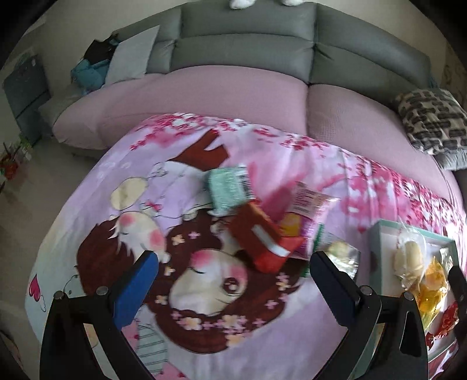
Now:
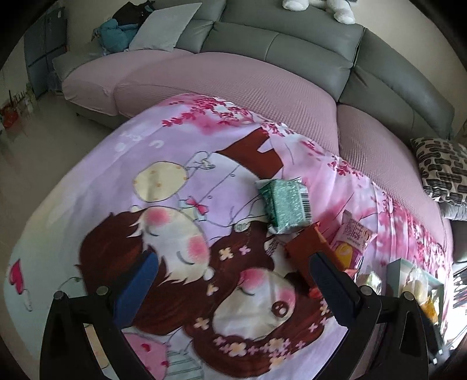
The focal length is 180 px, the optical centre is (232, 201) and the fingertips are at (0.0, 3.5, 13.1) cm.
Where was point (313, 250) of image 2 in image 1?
[249, 225]
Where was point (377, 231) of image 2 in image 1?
[348, 197]
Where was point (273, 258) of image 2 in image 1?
[221, 238]
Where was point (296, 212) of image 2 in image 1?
[233, 193]
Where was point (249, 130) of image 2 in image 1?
[200, 134]
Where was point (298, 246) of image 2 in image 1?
[238, 224]
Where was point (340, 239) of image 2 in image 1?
[287, 210]
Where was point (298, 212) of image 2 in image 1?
[235, 193]
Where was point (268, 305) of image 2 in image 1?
[219, 282]
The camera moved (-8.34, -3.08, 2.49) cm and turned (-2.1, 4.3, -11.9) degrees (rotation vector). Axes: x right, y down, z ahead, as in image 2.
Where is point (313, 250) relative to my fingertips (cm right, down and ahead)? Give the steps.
Match in image 1: (249, 225)
Lens distortion: too large to triangulate
Estimated depth ≈ 16.7 cm
Right of the camera ≈ 8.3 cm
Down from the camera ≈ 5.1 cm
From the fingertips = (right, down, depth) - fingertips = (8.3, 5.1, 16.7) - (0.0, 3.5, 13.1) = (8.3, 1.6, 3.6) cm
Between the fingers? no
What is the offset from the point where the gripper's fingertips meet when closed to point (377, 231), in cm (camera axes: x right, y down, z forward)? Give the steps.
Match in image 1: (348, 197)
Lens distortion: too large to triangulate
Estimated depth ≈ 22.8 cm
Right of the camera ≈ 24.6 cm
Down from the camera ≈ 5.2 cm
From the fingertips = (right, down, depth) - fingertips = (24.6, 5.2, 22.8) - (0.0, 3.5, 13.1) = (24.6, 1.7, 9.7) cm
Between the fingers? no
